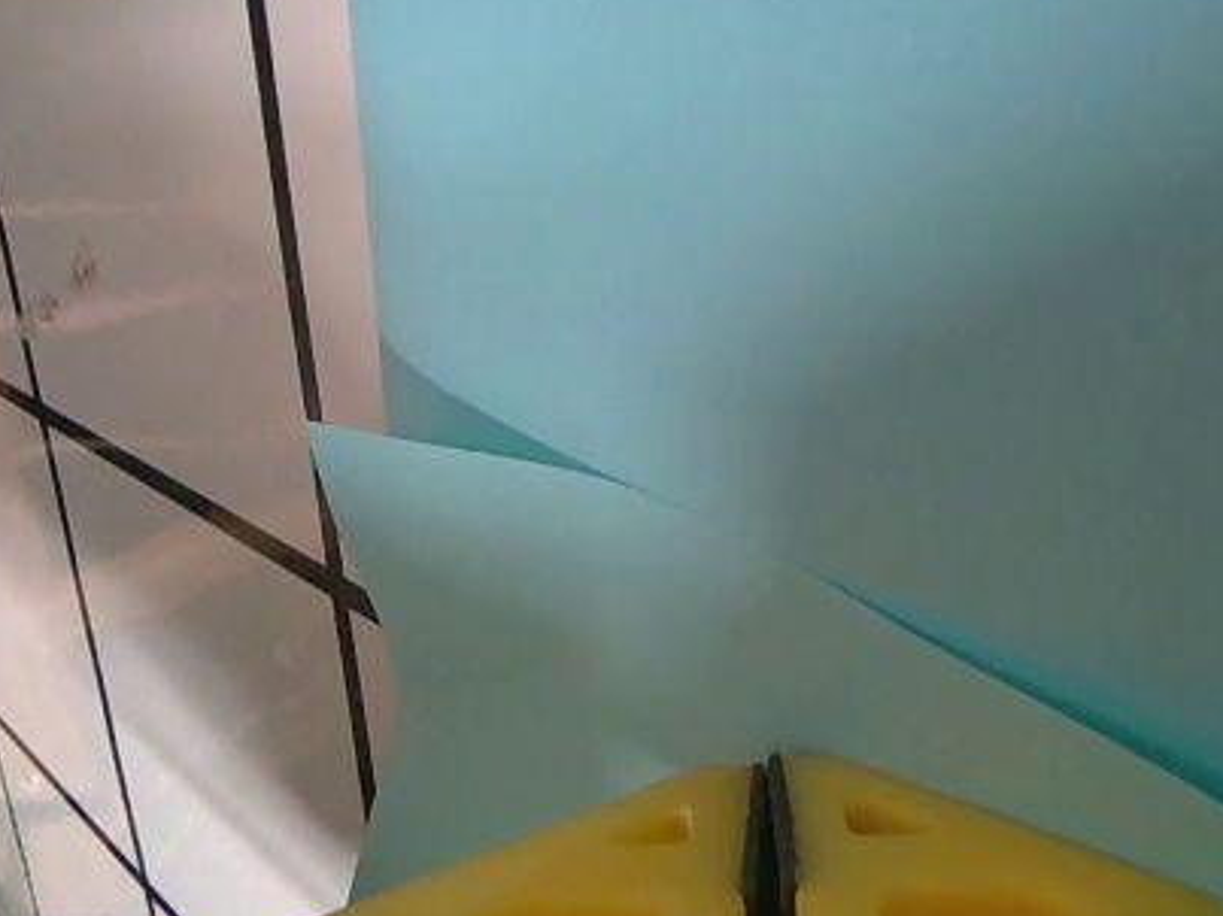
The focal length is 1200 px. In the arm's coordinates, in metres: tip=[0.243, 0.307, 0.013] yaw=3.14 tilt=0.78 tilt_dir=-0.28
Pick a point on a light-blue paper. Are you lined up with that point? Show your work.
Light-blue paper: at (1039, 153)
Going straight down, the gripper lands at: (789, 810)
Error right in the image ≈ 0.020 m
Error up in the image ≈ 0.052 m
Image right, in the arm's axes = (cos(yaw), sin(yaw)) = (cos(3.14), sin(3.14)) = (-1.000, 0.002)
Image up, in the arm's axes = (-sin(yaw), cos(yaw)) = (-0.002, -1.000)
Move = error right × image right + error up × image up = 0.020 × (-1.000, 0.002) + 0.052 × (-0.002, -1.000) = (-0.020, -0.052) m
Target = tip + move = (0.243, 0.307) + (-0.020, -0.052) = (0.223, 0.255) m
Distance to move = √((-0.020)² + (-0.052)²) = 0.056 m
Lined up (within 0.02 m)? 0.056 ≥ 0.02, so no
